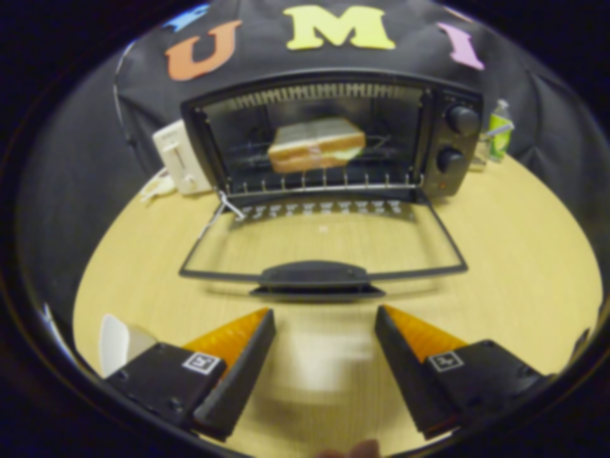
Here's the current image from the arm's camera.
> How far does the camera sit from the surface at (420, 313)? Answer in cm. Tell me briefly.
About 14.9 cm from the camera.
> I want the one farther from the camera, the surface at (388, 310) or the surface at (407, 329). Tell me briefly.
The surface at (388, 310), I'd say.
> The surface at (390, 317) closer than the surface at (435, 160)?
Yes
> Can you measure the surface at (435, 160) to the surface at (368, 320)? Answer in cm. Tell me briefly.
They're about 21.4 cm apart.
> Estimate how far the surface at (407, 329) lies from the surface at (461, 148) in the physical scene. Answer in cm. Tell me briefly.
That's roughly 23.2 cm.
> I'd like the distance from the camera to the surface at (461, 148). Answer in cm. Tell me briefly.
Roughly 17.1 cm.
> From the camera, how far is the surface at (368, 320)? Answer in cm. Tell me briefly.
It's 15.4 cm away.
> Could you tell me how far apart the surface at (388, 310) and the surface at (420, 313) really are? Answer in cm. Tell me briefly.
Roughly 5.0 cm.
